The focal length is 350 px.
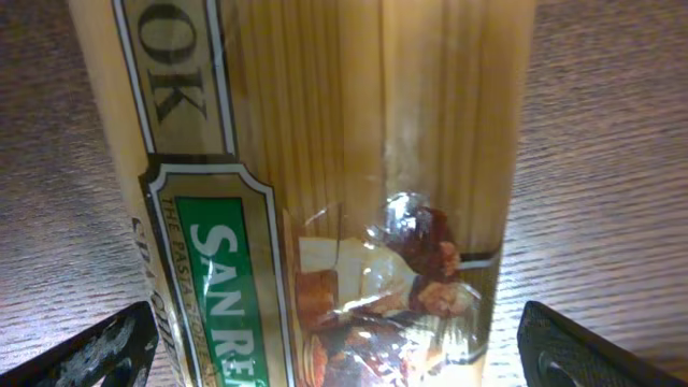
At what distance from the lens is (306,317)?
2.91 inches

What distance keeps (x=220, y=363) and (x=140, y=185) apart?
0.043 m

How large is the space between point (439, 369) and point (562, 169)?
65 mm

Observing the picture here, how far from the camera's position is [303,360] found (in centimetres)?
7.8

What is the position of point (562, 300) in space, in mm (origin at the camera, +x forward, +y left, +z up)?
(114, -73, -36)

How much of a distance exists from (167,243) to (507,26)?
0.076m

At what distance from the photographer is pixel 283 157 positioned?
62mm

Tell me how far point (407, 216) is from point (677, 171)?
0.298 feet

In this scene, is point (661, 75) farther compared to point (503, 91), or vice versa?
point (661, 75)

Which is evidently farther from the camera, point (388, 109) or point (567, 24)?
point (567, 24)

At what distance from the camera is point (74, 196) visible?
9.4cm

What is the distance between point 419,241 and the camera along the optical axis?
0.072 metres

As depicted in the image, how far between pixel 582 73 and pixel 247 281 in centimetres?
9.7

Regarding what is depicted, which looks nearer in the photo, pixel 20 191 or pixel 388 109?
pixel 388 109

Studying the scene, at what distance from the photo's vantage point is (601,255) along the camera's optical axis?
10.9 centimetres

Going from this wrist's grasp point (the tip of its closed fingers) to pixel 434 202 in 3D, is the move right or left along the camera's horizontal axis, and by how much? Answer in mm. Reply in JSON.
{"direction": "right", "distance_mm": 19}

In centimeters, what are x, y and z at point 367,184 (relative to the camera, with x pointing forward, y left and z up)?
(6.6, -0.5, 0.1)

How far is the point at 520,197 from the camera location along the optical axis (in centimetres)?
10.1

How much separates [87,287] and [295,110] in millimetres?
91

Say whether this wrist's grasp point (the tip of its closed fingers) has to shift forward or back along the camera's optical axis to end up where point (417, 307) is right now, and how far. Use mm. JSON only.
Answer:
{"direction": "back", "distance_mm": 17}

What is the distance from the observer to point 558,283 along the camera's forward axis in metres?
0.112

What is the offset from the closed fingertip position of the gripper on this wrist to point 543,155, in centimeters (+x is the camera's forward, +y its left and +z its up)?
(0.2, -5.7, 4.5)

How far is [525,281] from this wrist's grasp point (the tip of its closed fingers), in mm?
62

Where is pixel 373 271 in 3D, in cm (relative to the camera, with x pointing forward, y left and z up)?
(7.3, -0.7, -1.6)

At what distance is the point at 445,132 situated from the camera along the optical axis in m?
0.065
